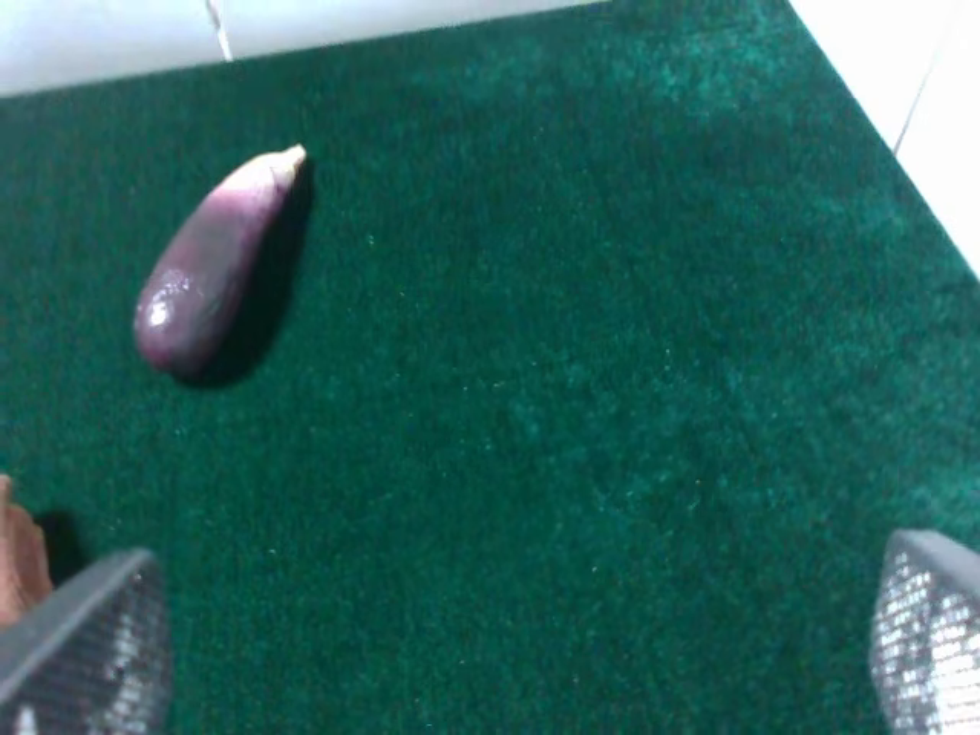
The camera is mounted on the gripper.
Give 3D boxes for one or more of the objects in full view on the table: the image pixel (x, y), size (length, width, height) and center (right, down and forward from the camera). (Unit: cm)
1. purple eggplant: [193, 293], [16.8, 3.8, 4.3], [-13.9, -6.6, 50.0] cm

